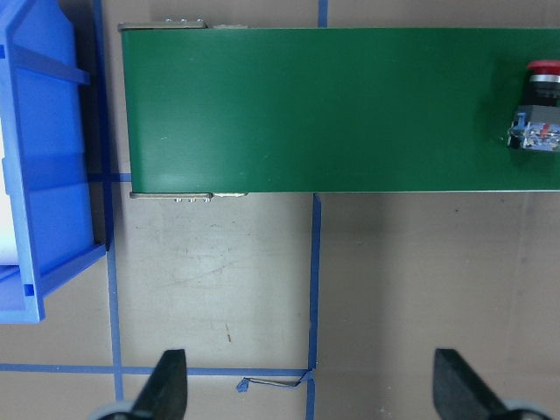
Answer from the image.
Is the point at (272, 81) further away from the camera than the point at (325, 381)? (yes/no)
no
Find how much deeper the point at (454, 251) is than the point at (481, 171) in this image. I need it in meters. Answer in a sentence.
It's 0.083 m farther away.
What is the distance between the point at (370, 213) and the point at (370, 40), measured point to point (meters)? Answer in a sentence.
I'd say 0.188 m.
distance from camera to the point at (370, 40) (meters)? Tell me briefly.
Close to 0.376 m.
How far into the scene is the point at (370, 213), counting from the camera (meters)? Answer in a sentence.
The point at (370, 213) sits about 0.470 m away.
